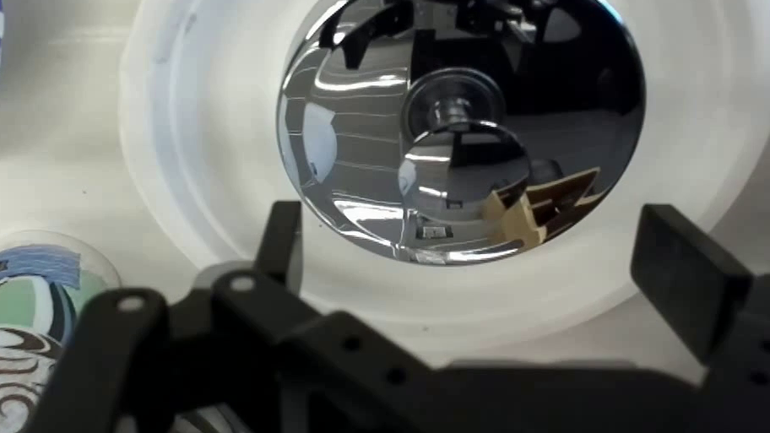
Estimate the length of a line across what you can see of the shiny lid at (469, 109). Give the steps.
True span ≈ 11.8 cm
Opposite edges: (277, 120), (645, 99)
Span in pixels = √((645 - 277)² + (120 - 99)²) = 369 px
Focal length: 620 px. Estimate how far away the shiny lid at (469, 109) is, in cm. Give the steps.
Distance from the camera = focal length · true span / span in pixels = 620 · 11.8 / 369 = 19.8 cm
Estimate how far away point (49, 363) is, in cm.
22.5
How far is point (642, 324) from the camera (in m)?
0.29
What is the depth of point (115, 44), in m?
0.22
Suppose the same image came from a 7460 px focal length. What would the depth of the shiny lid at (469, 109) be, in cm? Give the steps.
Distance from the camera = focal length · true span / span in pixels = 7460 · 11.8 / 369 = 238.6 cm
